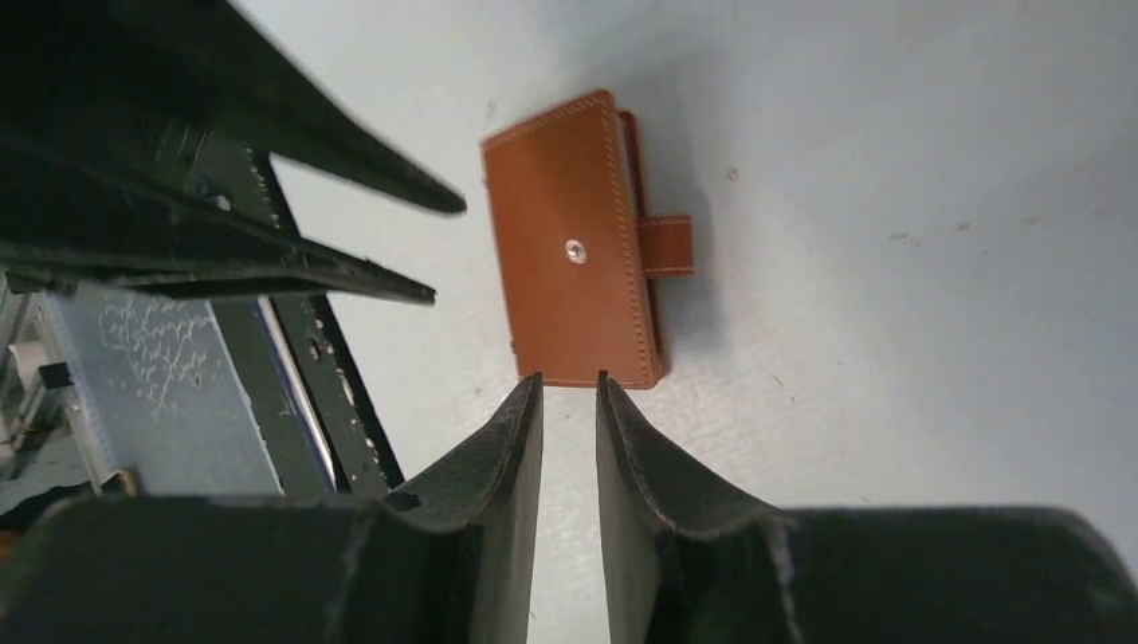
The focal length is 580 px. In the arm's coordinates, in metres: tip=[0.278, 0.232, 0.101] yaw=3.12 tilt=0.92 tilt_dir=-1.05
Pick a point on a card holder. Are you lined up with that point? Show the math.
Card holder: pixel (587, 251)
Going straight down, the gripper lands at: (696, 338)
Offset right in the picture ≈ -0.033 m
Offset up in the picture ≈ 0.033 m
Picture right, in the arm's axes = (cos(yaw), sin(yaw)) = (cos(3.12), sin(3.12)) = (-1.000, 0.022)
Picture up, in the arm's axes = (-sin(yaw), cos(yaw)) = (-0.022, -1.000)
Move = offset right × picture right + offset up × picture up = -0.033 × (-1.000, 0.022) + 0.033 × (-0.022, -1.000) = (0.032, -0.034) m
New position = tip + move = (0.278, 0.232) + (0.032, -0.034) = (0.310, 0.198) m
Length of the move = √(0.032² + (-0.034)²) = 0.047 m
Lined up (within 0.02 m)? 0.047 ≥ 0.02, so no
